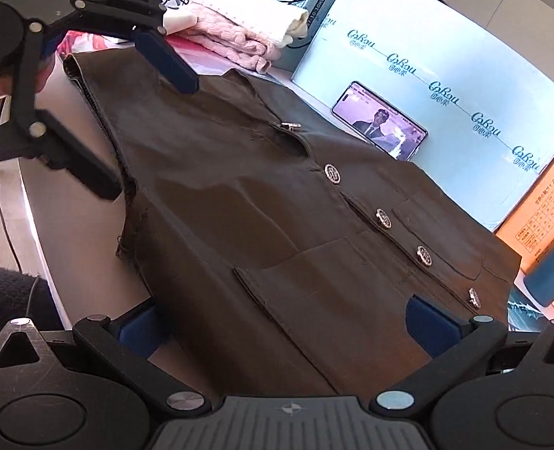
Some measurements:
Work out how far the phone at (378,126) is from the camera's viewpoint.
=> roughly 574 mm
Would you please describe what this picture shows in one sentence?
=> A dark garment with buttons is spread out on a flat surface in front of a gripper, with a lit screen, a pale blue printed package and some folded fabric behind it.
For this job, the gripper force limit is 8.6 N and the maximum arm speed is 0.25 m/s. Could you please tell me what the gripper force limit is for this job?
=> The gripper force limit is 8.6 N.
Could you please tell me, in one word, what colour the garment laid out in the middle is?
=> Brown
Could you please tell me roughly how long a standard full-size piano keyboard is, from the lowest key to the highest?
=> A standard 88-key piano keyboard is about 1.2 metres long.
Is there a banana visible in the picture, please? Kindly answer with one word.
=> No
